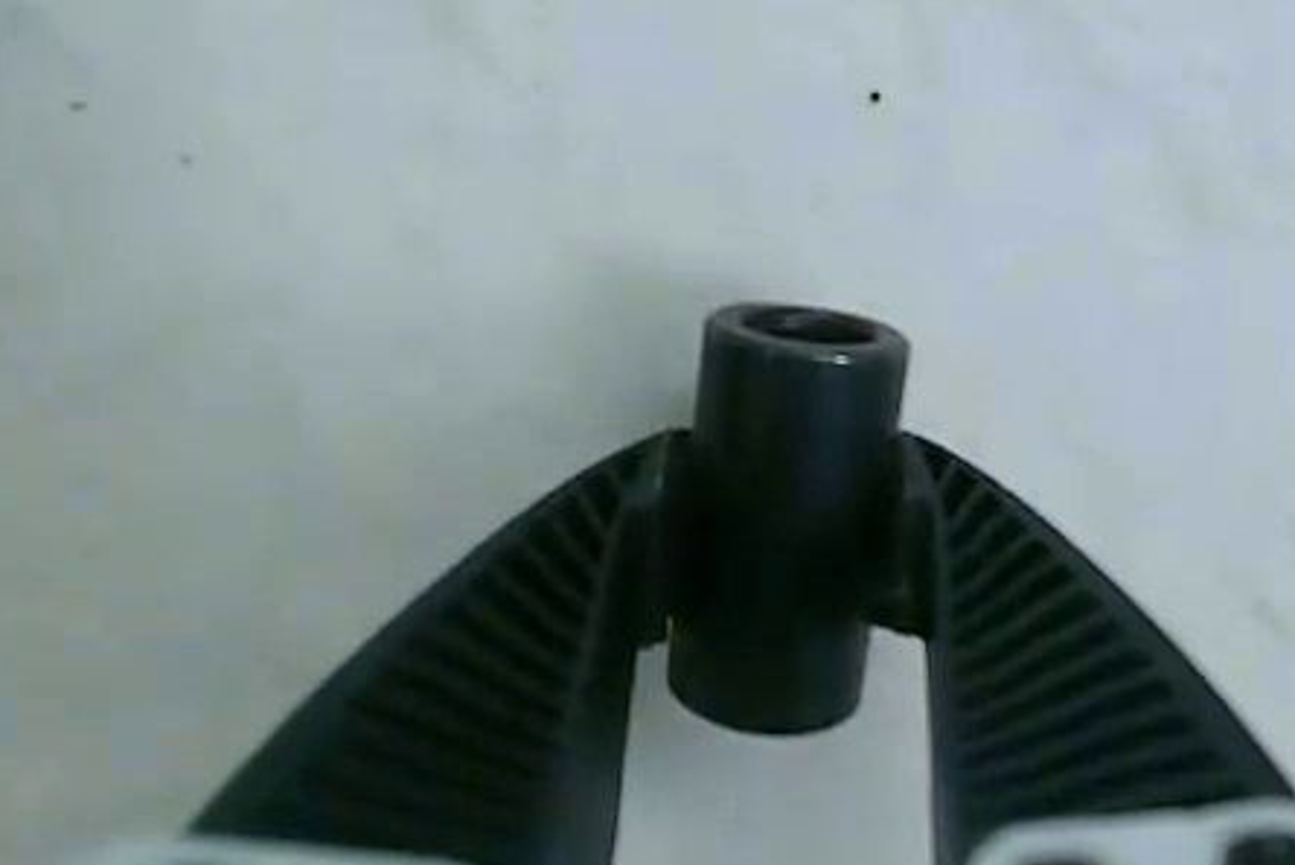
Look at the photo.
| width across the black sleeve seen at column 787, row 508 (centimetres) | 2.4 |
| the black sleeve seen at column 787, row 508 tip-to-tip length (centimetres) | 3.8 |
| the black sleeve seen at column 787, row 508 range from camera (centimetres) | 11.4 |
